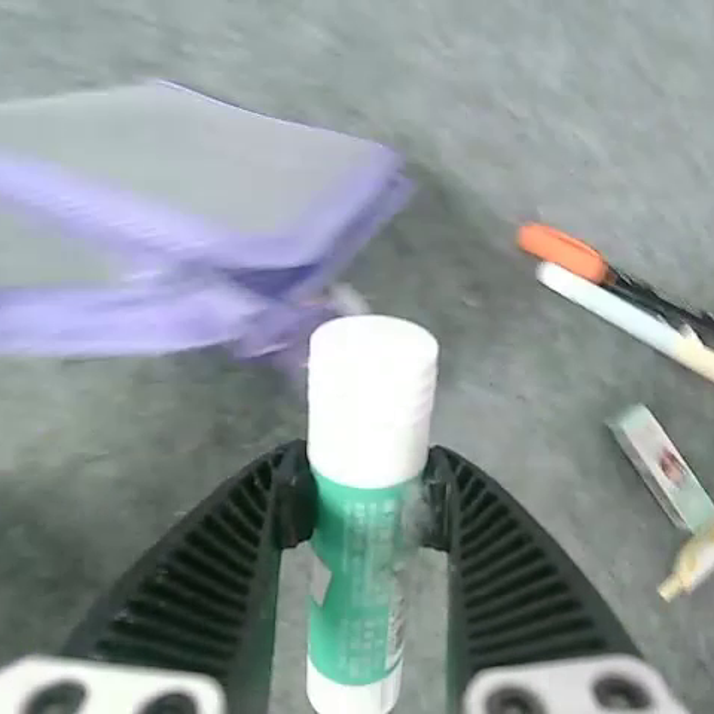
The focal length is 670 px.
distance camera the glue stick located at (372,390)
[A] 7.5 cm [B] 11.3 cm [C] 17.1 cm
B
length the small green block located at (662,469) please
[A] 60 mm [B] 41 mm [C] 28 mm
A
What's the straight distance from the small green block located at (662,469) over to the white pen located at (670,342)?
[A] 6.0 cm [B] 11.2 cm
A
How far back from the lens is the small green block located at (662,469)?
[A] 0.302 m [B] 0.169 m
A
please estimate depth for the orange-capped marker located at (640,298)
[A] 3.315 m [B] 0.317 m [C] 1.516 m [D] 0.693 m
B
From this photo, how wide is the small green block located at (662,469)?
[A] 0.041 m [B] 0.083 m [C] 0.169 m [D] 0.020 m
D
